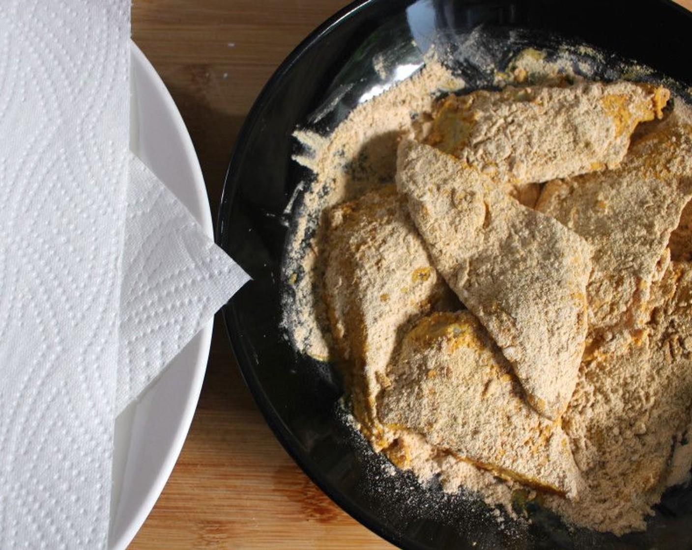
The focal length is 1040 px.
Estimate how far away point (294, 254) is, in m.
0.464
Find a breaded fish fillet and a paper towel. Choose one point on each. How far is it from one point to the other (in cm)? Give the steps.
Breaded fish fillet: pixel (504, 269), depth ≈ 44.7 cm
Paper towel: pixel (164, 282), depth ≈ 42.8 cm
Offset in the image plane ≈ 14.3 cm
Depth offset = 44.7 − 42.8 = 1.9 cm
Straight-line distance = √(offset in the image plane² + depth offset²) = √(14.3² + 1.9²) = 14.4 cm
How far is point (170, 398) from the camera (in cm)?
42.2
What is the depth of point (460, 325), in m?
0.443
